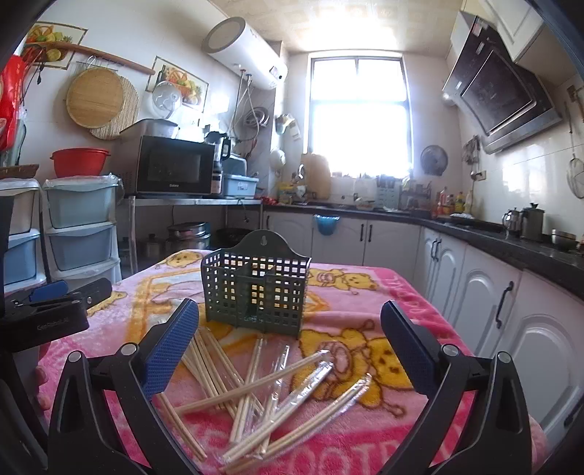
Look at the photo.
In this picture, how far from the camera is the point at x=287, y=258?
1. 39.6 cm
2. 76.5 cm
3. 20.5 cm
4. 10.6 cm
1. 39.6 cm
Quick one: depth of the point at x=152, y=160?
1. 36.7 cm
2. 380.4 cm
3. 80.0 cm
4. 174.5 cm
3. 80.0 cm
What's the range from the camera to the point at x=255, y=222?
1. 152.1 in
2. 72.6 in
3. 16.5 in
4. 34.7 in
2. 72.6 in
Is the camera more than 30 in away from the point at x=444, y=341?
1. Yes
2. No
2. No
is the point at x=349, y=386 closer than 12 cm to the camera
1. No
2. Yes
1. No
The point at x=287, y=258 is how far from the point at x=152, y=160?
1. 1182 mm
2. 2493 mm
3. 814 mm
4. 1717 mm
3. 814 mm
